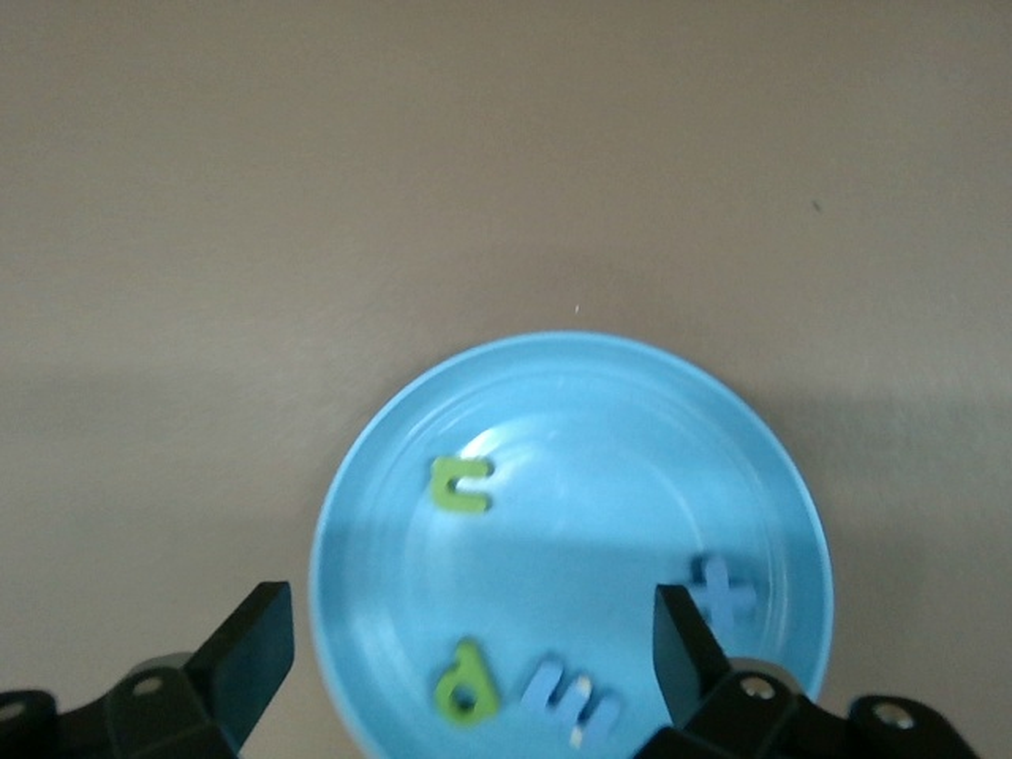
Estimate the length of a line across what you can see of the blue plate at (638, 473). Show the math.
Physical size ≈ 19.3 cm
Opposite edges: (315, 545), (824, 545)
Size in pixels = 824 - 315 = 509 px
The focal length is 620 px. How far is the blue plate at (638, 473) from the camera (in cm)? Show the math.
Depth = focal length * physical size / size in pixels = 620 * 19.3 / 509 = 23.5 cm
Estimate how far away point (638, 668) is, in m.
0.251
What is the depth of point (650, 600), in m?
0.253
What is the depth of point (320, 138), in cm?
28.0
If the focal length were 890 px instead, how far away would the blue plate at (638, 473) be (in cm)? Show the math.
Depth = focal length * physical size / size in pixels = 890 * 19.3 / 509 = 33.7 cm
